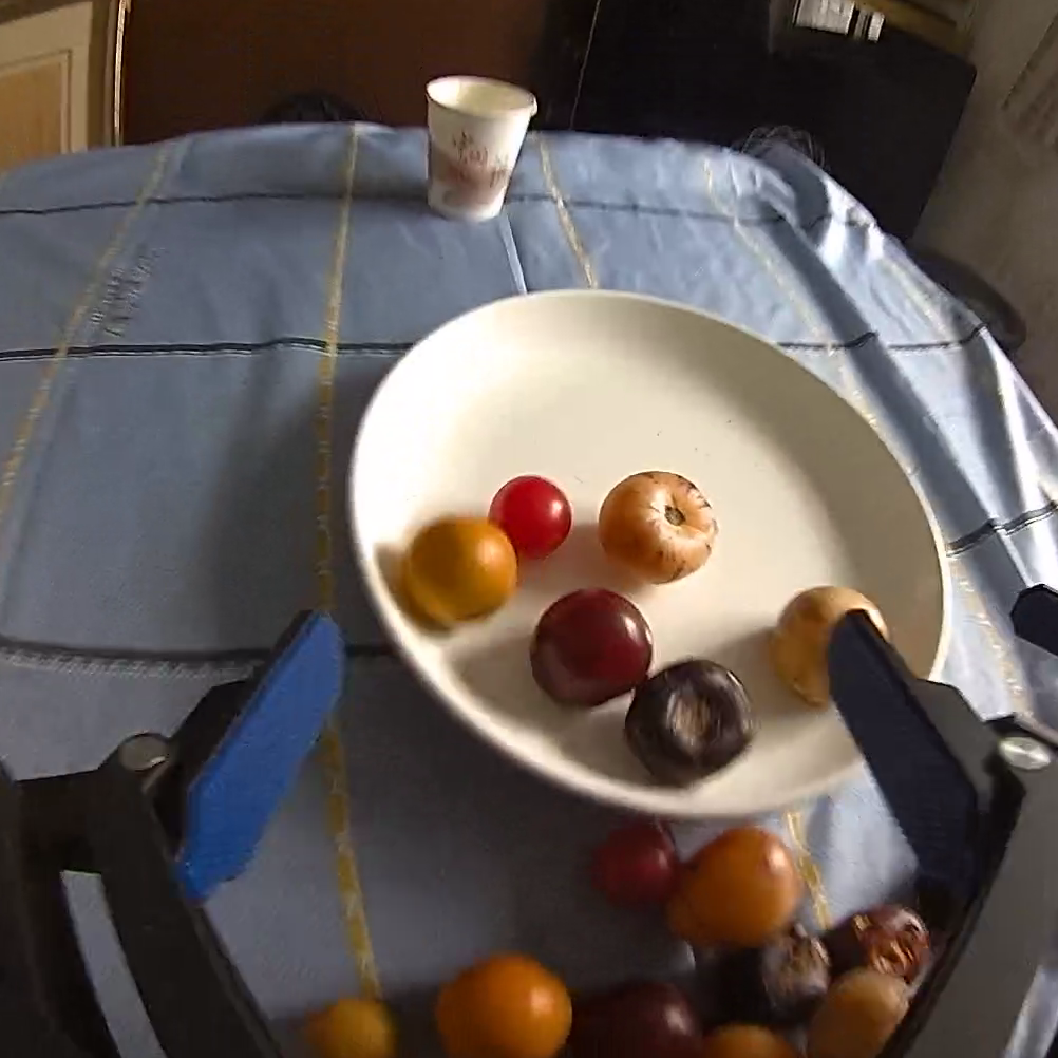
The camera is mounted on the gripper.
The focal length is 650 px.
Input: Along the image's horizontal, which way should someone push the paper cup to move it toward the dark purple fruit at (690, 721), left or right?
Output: right
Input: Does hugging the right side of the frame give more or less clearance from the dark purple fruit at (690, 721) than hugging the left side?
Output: less
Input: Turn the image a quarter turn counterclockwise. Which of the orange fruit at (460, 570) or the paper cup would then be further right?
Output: the orange fruit
